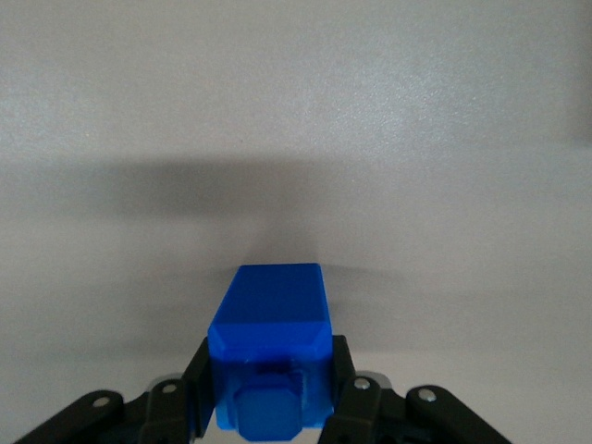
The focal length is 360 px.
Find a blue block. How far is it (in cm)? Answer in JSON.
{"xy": [270, 335], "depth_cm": 12.9}
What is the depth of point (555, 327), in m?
0.203
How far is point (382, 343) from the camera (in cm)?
20.4
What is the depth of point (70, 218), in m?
0.189
